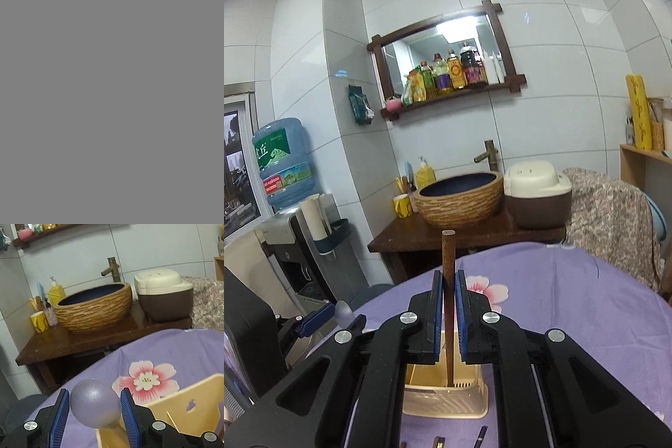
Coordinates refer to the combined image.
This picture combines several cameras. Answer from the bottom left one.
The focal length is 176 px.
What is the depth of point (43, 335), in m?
0.918
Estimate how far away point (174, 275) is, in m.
0.555
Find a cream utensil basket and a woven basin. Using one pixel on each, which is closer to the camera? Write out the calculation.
Cream utensil basket: pixel (215, 387), depth ≈ 15.3 cm
Woven basin: pixel (95, 308), depth ≈ 66.3 cm
Comparison: 15.3 < 66.3
Answer: cream utensil basket
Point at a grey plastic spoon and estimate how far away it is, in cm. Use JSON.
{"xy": [95, 407], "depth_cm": 11.6}
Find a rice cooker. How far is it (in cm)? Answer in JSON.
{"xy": [163, 294], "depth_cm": 56.9}
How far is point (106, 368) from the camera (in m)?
0.471
